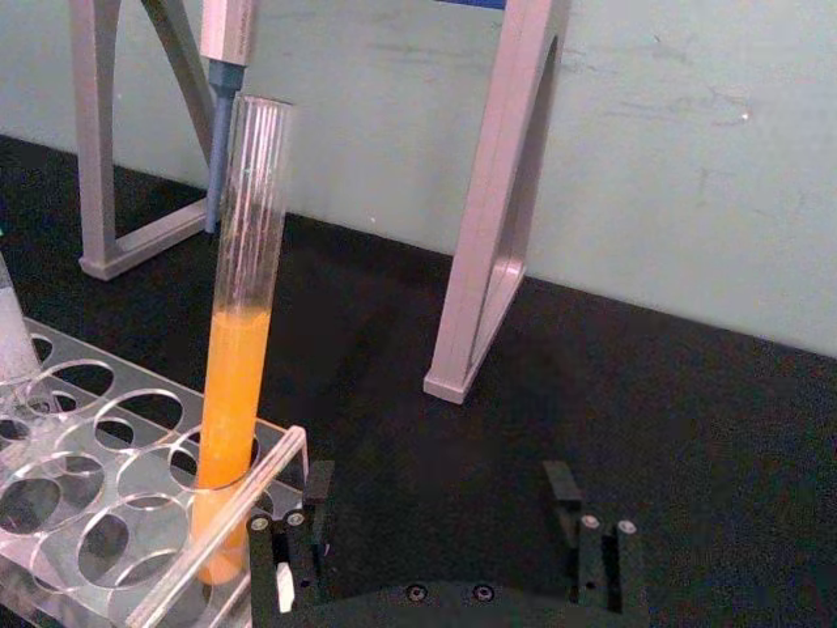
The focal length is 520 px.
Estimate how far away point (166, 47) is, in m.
0.388
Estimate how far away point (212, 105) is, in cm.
42.8
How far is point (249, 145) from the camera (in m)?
0.132
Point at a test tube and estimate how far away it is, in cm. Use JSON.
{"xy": [254, 202], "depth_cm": 13.8}
